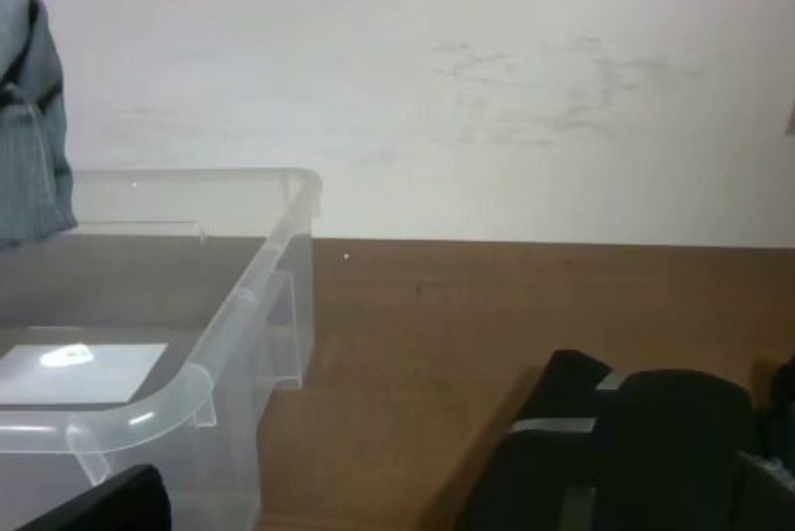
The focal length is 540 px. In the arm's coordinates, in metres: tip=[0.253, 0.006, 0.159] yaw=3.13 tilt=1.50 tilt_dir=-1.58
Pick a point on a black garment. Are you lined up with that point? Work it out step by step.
Black garment: pixel (647, 465)
Going straight down, the gripper lands: below the image
Gap right in the image: about 0.107 m
Gap up in the image: about 0.122 m
Image right, in the arm's axes = (cos(yaw), sin(yaw)) = (cos(3.13), sin(3.13)) = (-1.000, 0.012)
Image up, in the arm's axes = (-sin(yaw), cos(yaw)) = (-0.012, -1.000)
Move = gap right * image right + gap up * image up = 0.107 * (-1.000, 0.012) + 0.122 * (-0.012, -1.000) = (-0.108, -0.121) m
Goal = tip + move = (0.253, 0.006) + (-0.108, -0.121) = (0.145, -0.115) m
Distance to move = sqrt((-0.108)^2 + (-0.121)^2) = 0.162 m
Lined up (within 0.02 m)? 0.162 >= 0.02, so no
